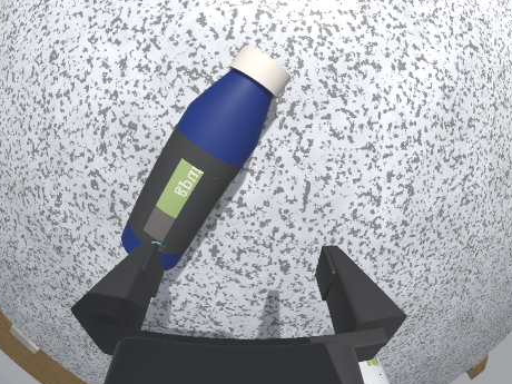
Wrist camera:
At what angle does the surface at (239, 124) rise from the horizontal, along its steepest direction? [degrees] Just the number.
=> 27
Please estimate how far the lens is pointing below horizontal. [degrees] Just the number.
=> 71
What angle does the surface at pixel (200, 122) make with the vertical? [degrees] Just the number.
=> 66
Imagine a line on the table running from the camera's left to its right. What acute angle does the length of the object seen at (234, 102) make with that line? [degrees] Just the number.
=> 55
